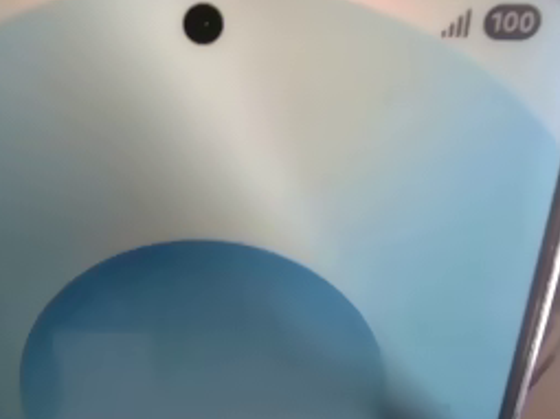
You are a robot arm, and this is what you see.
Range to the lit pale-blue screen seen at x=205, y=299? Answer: About 7.3 centimeters.
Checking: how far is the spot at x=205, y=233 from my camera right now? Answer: It's about 7.0 centimeters away.
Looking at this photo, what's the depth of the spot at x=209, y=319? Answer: 7.4 centimeters.
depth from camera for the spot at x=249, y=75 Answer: About 6.5 centimeters from the camera.
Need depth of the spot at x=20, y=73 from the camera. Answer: 6.3 centimeters, roughly.
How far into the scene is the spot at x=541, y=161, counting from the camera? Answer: Around 7.0 centimeters.
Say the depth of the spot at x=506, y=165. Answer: About 7.0 centimeters from the camera.
